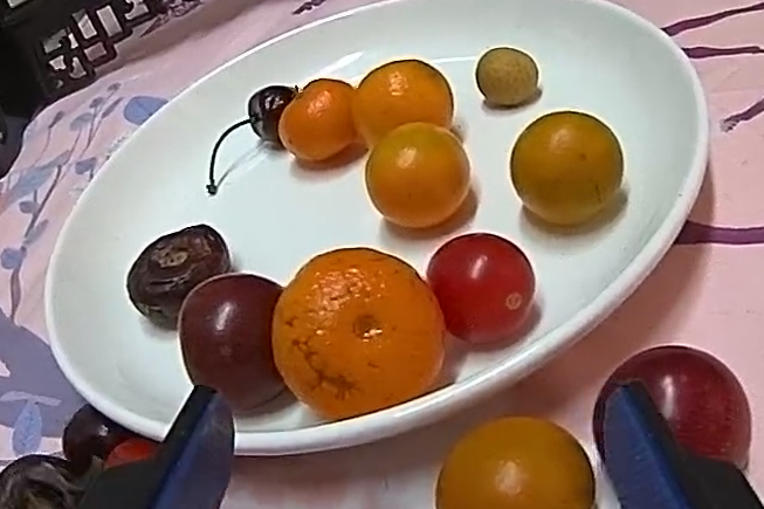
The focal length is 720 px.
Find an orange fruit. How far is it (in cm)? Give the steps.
Location: (359, 334)
Opposite edges: (274, 351), (439, 309)
Apparent size = sqrt((439 - 274)^2 + (351 - 309)^2) = 170 px
True size ≈ 4.3 cm
Depth = focal length * true size / apparent size = 720 * 4.3 / 170 = 18.2 cm
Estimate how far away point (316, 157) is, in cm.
29.6
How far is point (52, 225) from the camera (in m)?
0.365
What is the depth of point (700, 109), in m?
0.214
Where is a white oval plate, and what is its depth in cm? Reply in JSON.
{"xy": [606, 63], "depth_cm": 27.9}
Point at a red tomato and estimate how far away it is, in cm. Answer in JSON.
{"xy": [482, 280], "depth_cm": 19.0}
